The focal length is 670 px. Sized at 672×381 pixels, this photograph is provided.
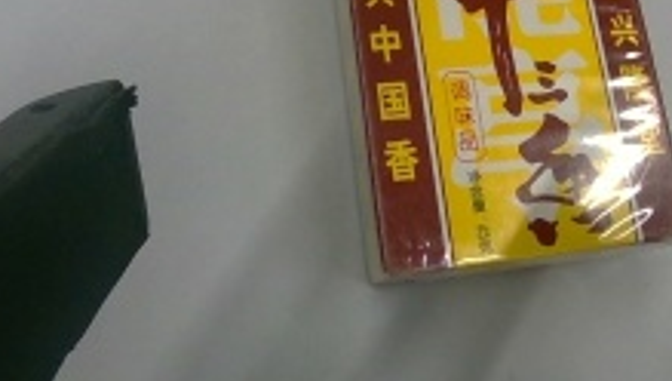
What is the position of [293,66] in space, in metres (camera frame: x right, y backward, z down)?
(-0.009, -0.142, -0.027)

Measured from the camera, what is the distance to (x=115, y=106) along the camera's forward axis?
86 millimetres

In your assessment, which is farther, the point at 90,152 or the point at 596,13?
the point at 596,13

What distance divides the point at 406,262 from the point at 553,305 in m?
0.043

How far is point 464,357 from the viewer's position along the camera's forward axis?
13.3cm

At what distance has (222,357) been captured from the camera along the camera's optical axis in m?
0.130

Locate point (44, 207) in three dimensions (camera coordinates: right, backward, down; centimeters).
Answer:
(-3.0, -7.4, 0.2)

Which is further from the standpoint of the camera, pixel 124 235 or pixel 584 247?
pixel 584 247

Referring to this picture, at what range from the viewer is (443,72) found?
0.119 metres

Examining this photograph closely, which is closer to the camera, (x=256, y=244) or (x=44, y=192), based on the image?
(x=44, y=192)

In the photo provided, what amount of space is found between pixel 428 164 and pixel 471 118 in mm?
12

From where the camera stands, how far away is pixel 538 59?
0.121m

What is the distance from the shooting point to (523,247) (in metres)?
0.114

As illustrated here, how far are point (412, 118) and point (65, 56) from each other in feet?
0.237

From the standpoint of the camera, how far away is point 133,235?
0.292 feet

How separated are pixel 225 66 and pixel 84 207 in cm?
6.7

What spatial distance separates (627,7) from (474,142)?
0.044m

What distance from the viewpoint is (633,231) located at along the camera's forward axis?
0.116 m

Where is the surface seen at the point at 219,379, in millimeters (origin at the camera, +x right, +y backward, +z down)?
(-21, -129, 35)

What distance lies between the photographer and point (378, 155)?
116 mm
